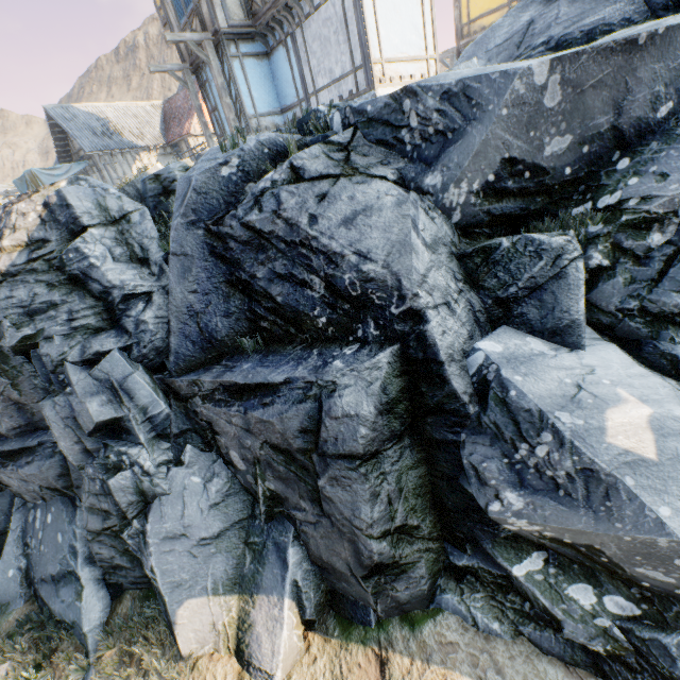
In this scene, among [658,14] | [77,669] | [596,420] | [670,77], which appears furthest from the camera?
[77,669]

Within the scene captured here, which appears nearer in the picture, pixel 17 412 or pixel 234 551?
pixel 234 551

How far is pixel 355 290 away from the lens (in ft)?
16.8

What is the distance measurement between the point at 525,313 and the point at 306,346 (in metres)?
3.53

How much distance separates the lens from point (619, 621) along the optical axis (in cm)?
490

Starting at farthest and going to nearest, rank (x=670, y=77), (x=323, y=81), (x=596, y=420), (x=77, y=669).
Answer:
(x=323, y=81) > (x=77, y=669) > (x=670, y=77) > (x=596, y=420)

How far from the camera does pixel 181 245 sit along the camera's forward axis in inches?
249

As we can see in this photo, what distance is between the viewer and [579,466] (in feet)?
13.3

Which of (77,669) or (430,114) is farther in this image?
(77,669)

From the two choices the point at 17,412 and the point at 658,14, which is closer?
the point at 658,14

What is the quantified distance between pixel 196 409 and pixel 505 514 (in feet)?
17.8

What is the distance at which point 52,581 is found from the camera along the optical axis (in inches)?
280

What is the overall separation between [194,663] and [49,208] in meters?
8.78

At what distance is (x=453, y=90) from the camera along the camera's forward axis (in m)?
4.82

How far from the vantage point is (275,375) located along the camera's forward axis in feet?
17.4

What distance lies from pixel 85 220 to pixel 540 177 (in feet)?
26.9

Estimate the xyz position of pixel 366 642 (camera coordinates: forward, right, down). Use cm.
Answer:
(562, 43, 499)

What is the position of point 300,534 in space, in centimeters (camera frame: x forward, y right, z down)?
(600, -70, 344)

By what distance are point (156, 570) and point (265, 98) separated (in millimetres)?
14521

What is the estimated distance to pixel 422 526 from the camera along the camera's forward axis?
5.61 metres

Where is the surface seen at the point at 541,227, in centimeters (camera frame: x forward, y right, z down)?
(544, 322, -179)

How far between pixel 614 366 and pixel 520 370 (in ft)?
5.52

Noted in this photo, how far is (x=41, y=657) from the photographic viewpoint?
6.51 m
